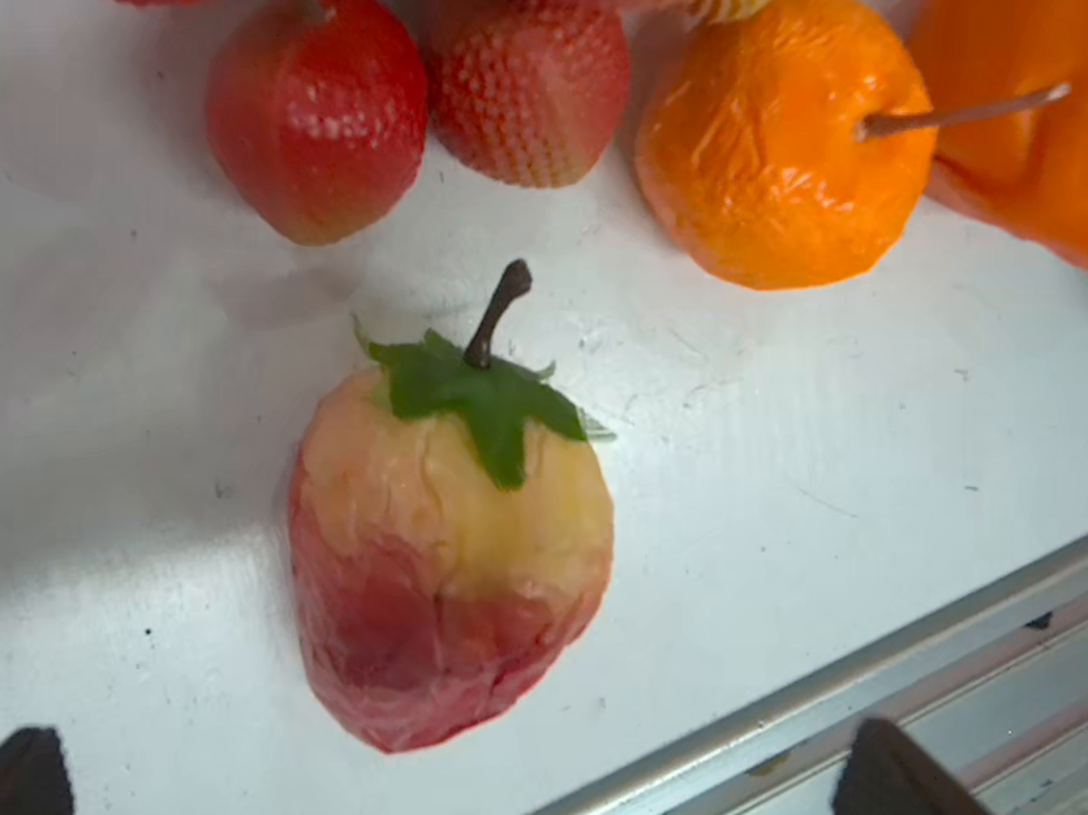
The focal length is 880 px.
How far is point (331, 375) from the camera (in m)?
0.167
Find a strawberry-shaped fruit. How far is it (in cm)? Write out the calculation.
Pixel: (452, 508)
Edge pixels: (292, 571), (595, 457)
Size in pixels = √((595 - 292)² + (571 - 457)²) = 324 px
True size ≈ 5.0 cm
Depth = focal length × true size / size in pixels = 880 × 5.0 / 324 = 13.6 cm
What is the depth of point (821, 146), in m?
0.152
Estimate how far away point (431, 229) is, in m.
0.171
